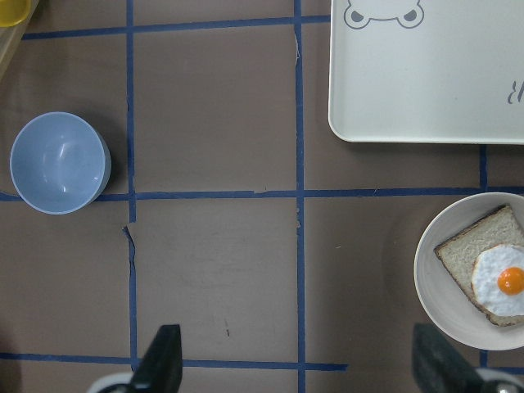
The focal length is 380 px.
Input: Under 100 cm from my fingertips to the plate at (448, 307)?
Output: yes
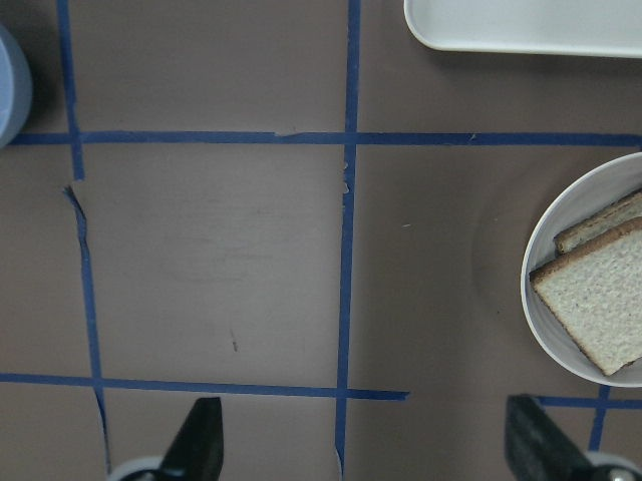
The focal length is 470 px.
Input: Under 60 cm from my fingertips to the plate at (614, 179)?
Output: yes
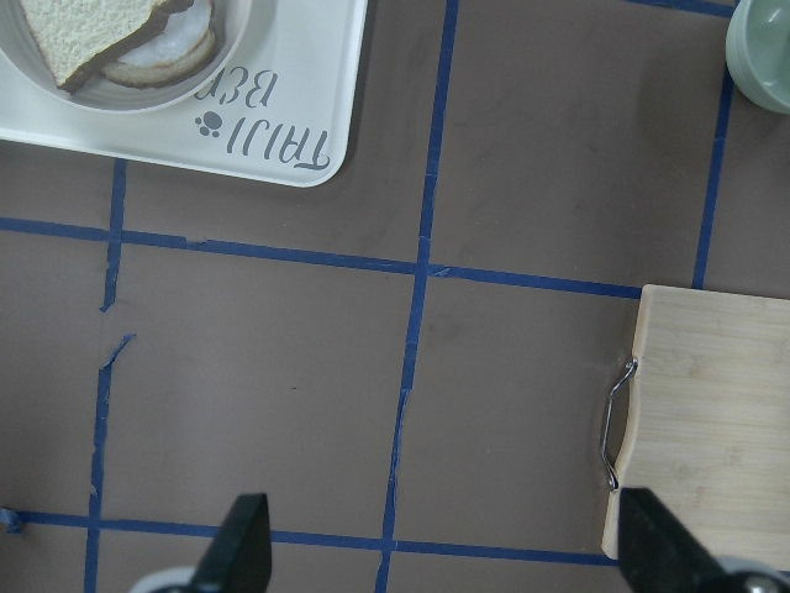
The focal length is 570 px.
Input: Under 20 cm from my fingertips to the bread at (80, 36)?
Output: no
